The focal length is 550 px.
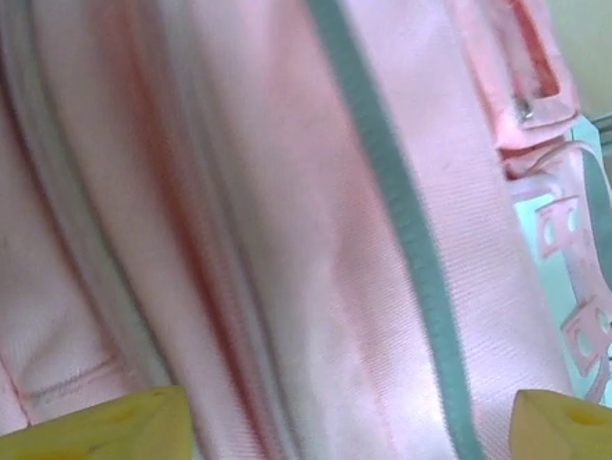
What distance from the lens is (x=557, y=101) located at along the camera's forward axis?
316 millimetres

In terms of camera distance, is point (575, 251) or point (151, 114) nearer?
point (151, 114)

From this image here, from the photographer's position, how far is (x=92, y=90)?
0.13m

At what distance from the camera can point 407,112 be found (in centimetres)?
19.3

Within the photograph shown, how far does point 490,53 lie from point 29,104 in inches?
7.86

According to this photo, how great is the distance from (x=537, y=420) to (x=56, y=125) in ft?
0.37

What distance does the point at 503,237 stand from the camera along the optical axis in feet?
0.71

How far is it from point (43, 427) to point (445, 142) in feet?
0.55

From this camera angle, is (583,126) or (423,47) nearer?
(423,47)

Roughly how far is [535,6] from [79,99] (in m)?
0.30

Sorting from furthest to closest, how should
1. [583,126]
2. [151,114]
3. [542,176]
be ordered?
1. [583,126]
2. [542,176]
3. [151,114]

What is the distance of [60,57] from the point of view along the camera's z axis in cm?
12.7

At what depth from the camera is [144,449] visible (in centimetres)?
7.7

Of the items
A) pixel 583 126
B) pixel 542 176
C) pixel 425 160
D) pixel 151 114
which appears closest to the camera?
pixel 151 114

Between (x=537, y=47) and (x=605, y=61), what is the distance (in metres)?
0.35

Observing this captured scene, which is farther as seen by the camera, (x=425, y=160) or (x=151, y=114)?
(x=425, y=160)

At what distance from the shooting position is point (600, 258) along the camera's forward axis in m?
0.32

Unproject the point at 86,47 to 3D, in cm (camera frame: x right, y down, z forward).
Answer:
(-5.1, -4.2, 12.9)

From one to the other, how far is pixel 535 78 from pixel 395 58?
0.539ft

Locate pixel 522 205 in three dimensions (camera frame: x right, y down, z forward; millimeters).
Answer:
(101, -11, 248)

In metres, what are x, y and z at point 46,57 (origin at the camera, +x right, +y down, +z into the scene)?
(-0.058, -0.039, 0.125)

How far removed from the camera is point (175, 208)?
0.13 meters

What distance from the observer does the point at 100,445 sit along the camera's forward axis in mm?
73
